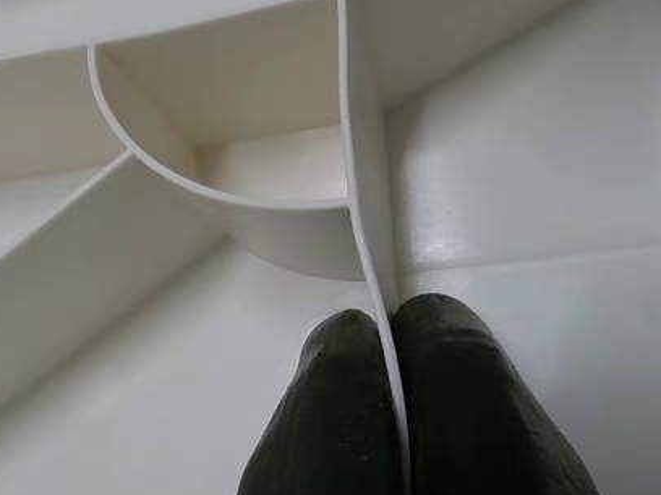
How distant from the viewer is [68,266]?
12.3 cm

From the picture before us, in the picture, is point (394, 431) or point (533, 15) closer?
point (394, 431)

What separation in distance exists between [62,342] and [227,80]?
0.212ft

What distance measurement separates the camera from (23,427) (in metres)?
0.14

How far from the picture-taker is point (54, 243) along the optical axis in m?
0.12

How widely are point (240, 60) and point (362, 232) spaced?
0.04m

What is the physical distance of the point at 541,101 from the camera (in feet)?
0.39

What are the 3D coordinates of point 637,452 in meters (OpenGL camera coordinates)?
(0.046, -0.031, -0.097)

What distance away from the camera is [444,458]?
0.06m

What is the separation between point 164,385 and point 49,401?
1.11 inches

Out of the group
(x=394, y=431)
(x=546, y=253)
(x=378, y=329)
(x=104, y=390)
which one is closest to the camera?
(x=394, y=431)

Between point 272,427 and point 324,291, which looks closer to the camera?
point 272,427

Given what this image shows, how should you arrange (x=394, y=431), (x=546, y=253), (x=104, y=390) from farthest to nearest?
(x=104, y=390), (x=546, y=253), (x=394, y=431)

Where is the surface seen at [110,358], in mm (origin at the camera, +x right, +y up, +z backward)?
(-47, -24, -138)

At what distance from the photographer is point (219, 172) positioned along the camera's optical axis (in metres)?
0.14

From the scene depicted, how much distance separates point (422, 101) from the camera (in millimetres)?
130

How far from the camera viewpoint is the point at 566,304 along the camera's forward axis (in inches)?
4.22

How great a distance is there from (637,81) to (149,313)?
10.5 cm

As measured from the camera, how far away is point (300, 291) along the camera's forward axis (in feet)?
0.43

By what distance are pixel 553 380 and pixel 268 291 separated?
0.06 metres

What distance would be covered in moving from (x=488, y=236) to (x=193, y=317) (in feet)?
0.20

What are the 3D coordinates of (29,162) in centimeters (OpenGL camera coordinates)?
(-7.2, 2.0, -15.7)

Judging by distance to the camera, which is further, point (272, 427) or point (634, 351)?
point (634, 351)
